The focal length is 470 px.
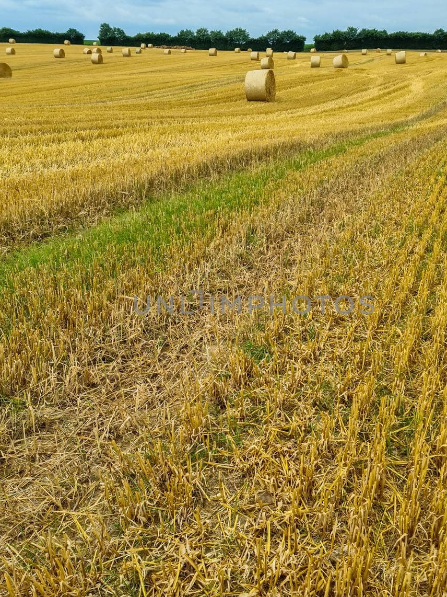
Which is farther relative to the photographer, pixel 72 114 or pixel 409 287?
pixel 72 114

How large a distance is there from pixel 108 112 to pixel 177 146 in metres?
9.08

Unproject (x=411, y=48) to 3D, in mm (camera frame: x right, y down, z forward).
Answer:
(31075, -41216, 75728)

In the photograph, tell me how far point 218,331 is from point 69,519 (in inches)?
87.4

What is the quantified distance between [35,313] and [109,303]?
0.67m

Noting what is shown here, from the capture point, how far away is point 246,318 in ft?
15.3

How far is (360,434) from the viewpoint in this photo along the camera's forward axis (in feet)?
10.2

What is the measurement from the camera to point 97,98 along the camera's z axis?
2594 centimetres

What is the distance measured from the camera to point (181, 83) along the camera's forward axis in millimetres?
31710

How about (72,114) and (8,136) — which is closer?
(8,136)

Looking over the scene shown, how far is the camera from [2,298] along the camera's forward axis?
4714mm

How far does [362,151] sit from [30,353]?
11.1 metres

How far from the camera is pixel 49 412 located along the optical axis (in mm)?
3480

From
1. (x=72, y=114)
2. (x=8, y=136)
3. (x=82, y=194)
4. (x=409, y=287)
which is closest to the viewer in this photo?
(x=409, y=287)

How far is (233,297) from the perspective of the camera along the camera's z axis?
17.0 feet

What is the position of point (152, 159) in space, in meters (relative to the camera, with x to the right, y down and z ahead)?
(-1.60, -3.15, 10.72)

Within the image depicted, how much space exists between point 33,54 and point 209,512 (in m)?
64.1

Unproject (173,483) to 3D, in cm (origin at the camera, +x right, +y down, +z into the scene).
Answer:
(-28, 106, 271)

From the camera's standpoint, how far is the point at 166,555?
229 cm

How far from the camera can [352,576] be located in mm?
2117

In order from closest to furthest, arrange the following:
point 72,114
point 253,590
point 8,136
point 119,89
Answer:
point 253,590 < point 8,136 < point 72,114 < point 119,89

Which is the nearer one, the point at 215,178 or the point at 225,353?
the point at 225,353

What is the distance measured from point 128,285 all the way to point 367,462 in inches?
125
